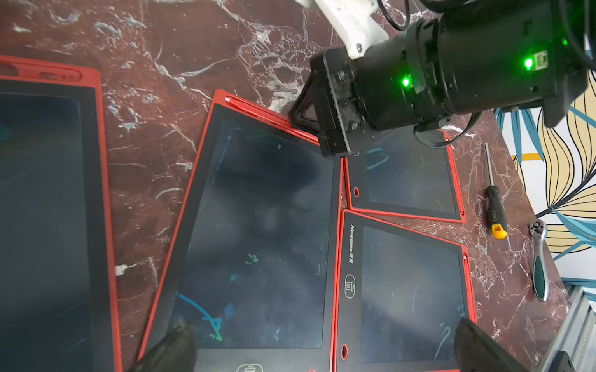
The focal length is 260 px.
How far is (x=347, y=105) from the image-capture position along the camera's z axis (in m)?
0.176

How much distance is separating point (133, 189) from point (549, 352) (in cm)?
61.7

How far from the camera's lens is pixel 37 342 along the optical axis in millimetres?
158

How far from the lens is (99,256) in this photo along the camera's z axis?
7.05 inches

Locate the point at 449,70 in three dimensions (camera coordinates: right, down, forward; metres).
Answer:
(0.085, -0.061, 0.137)

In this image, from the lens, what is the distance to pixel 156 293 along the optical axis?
0.186 m

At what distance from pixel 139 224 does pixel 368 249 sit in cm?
20.7

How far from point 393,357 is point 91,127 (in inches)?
12.40

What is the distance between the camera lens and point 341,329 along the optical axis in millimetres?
238

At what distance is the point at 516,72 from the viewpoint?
4.65 inches

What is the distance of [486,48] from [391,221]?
21.1cm

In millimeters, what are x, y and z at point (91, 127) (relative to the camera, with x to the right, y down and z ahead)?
(-141, -38, 196)

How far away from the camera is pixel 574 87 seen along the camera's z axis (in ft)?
0.387

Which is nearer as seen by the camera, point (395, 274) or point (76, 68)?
point (76, 68)

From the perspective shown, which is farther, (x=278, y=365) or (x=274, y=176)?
(x=274, y=176)

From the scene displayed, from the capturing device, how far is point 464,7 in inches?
5.13

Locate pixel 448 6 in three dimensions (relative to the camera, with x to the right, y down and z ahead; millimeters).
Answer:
(80, -89, 129)

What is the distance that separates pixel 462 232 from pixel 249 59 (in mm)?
363

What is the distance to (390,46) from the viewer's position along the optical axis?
6.38 inches

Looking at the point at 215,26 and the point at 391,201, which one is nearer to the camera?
the point at 215,26

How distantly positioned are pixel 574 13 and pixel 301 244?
0.727 ft

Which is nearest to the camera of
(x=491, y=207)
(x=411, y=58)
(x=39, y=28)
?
(x=411, y=58)

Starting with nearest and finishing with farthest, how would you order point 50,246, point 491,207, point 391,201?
point 50,246, point 391,201, point 491,207
